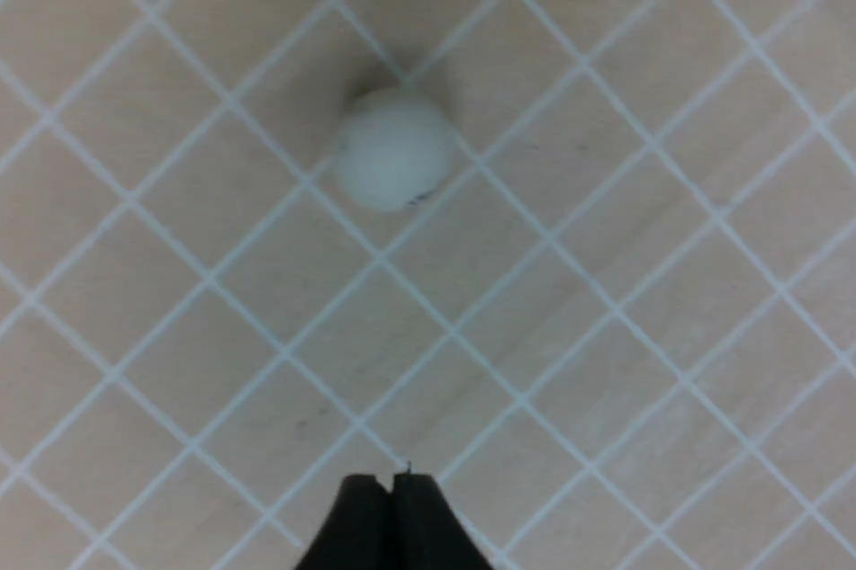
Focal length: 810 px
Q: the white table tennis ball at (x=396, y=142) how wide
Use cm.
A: 3.6
